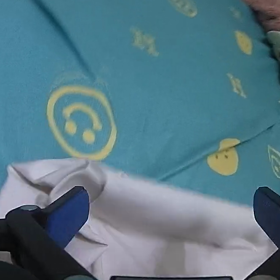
In this image, the depth of the teal bedsheet at (127, 25) is roughly 0.423 meters.
Out of the spot at pixel (106, 137) and the spot at pixel (202, 54), closest to the camera is the spot at pixel (106, 137).
The distance between the lens and the spot at pixel (222, 31) is 0.633 meters.
Relative to the camera, the spot at pixel (247, 120) sits at a depth of 0.489 meters.
The spot at pixel (111, 72) appears at a camera distance of 0.349 meters.
